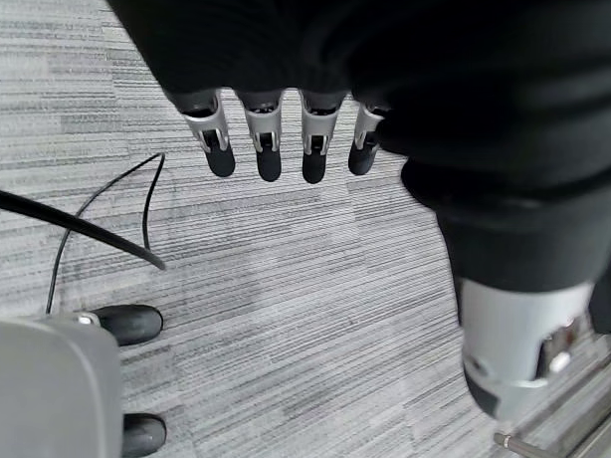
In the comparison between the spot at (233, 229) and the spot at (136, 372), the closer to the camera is the spot at (136, 372).
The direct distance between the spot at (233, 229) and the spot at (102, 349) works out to 38.2 centimetres.
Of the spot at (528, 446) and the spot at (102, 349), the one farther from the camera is the spot at (528, 446).
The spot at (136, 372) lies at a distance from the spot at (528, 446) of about 95.9 centimetres.
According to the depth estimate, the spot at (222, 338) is 59.9 centimetres from the camera.
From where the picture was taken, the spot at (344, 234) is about 76.0 centimetres away.
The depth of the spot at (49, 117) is 55.9 centimetres.
